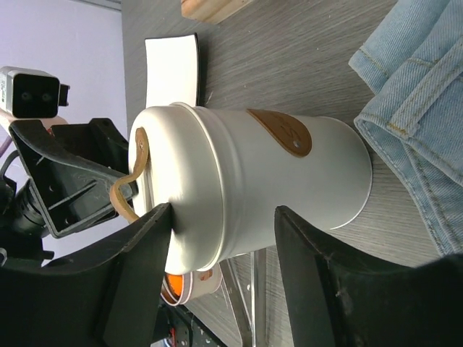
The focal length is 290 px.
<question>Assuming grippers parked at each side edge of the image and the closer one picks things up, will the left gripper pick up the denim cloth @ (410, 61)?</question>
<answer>no</answer>
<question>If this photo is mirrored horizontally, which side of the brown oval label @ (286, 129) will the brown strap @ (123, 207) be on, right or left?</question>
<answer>right</answer>
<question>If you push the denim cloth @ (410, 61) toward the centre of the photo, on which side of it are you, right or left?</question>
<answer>right</answer>
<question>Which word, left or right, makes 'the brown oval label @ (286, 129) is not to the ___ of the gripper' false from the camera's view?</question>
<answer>right</answer>
